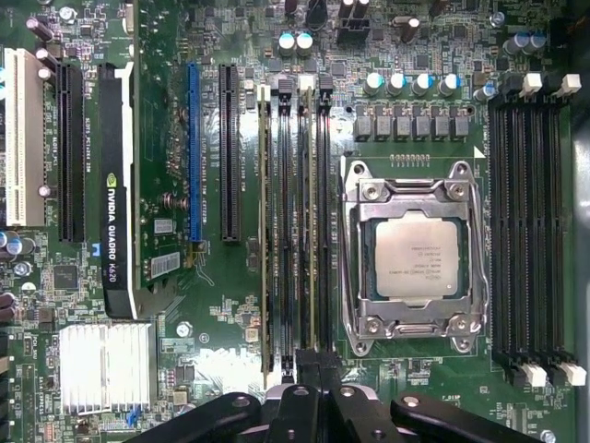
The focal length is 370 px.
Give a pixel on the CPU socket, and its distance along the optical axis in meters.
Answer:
[415,258], 0.188 meters

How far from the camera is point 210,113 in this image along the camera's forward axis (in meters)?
0.192

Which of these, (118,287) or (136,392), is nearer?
(118,287)

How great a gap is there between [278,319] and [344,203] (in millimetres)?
69

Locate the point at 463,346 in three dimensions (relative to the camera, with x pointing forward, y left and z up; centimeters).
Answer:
(19.5, -9.1, -6.4)

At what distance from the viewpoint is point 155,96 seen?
13.6 cm

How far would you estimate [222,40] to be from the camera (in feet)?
0.632

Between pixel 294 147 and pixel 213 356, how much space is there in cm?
11.8

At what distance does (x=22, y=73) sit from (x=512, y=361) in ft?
0.932

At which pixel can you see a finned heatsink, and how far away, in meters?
(104, 367), 0.180 meters

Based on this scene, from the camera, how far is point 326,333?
0.191m

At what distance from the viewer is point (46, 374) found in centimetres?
18.8

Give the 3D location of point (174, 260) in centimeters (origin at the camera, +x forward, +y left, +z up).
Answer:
(15.6, 5.1, -1.4)

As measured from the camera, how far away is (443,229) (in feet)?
0.618

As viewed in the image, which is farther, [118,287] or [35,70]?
[35,70]

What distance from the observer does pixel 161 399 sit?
19.0 cm

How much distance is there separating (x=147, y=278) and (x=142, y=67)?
0.236 ft

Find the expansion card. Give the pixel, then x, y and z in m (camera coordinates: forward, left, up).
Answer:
(114, 185), at (0.122, 0.060, 0.014)

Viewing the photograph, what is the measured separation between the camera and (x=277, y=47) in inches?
7.59
